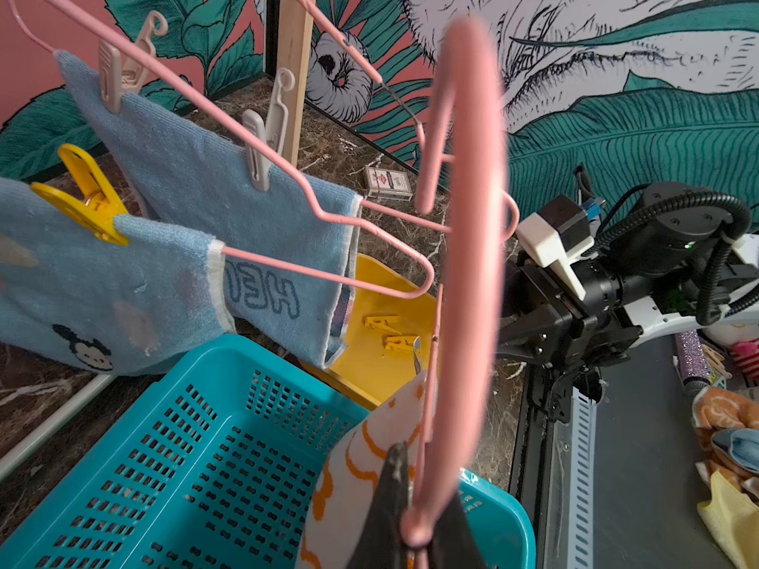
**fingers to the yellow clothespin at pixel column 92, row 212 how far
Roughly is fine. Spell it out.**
eighteen centimetres

